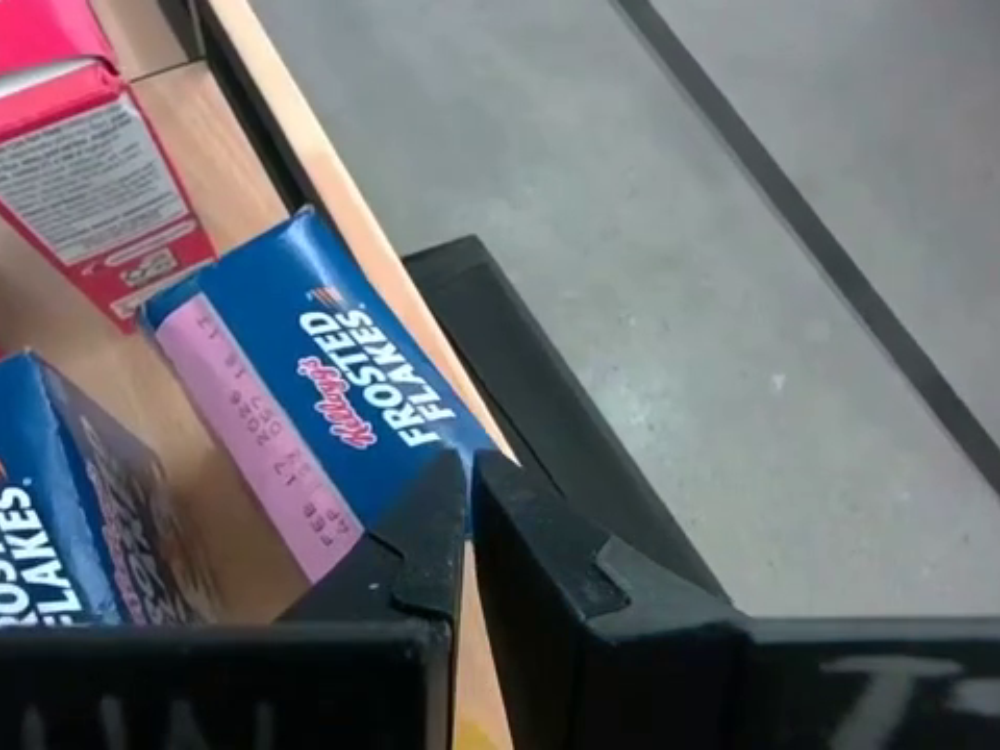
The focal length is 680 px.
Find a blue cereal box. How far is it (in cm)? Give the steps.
Location: (328, 405)
Edges: (225, 446), (398, 322)
Size in pixels = sqrt((398 - 225)**2 + (446 - 322)**2) = 213 px
True size ~ 3.8 cm
Depth = focal length * true size / size in pixels = 680 * 3.8 / 213 = 12.1 cm
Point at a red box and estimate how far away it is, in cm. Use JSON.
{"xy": [40, 134], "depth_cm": 13.9}
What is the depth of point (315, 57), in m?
1.35
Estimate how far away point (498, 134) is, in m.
1.34
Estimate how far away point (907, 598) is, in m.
1.16
